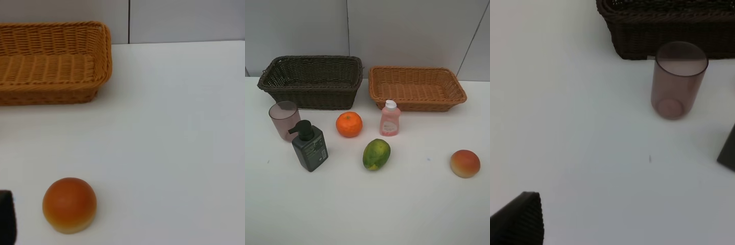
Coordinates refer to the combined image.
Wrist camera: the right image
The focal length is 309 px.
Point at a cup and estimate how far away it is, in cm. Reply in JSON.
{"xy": [678, 80], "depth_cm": 38.5}
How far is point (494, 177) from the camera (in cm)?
38.7
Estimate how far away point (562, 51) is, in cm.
53.3
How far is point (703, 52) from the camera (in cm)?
39.8
